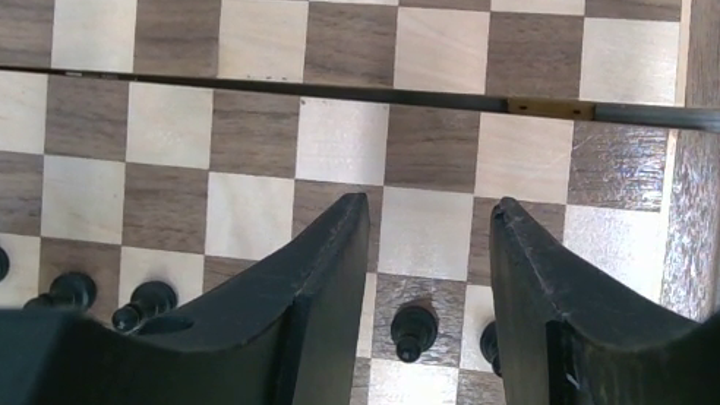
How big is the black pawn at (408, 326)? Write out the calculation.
Physical size ~ 1.5 cm
Edge pixels: (396, 314), (429, 347)
Size in pixels = sqrt((429 - 396)**2 + (347 - 314)**2) = 47 px
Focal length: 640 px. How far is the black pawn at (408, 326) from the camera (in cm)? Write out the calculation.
Depth = focal length * physical size / size in pixels = 640 * 1.5 / 47 = 20.4 cm
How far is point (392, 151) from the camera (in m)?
0.213
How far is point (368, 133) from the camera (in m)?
0.214
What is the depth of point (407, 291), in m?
0.215
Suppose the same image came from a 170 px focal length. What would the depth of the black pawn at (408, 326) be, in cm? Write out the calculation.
Depth = focal length * physical size / size in pixels = 170 * 1.5 / 47 = 5.4 cm
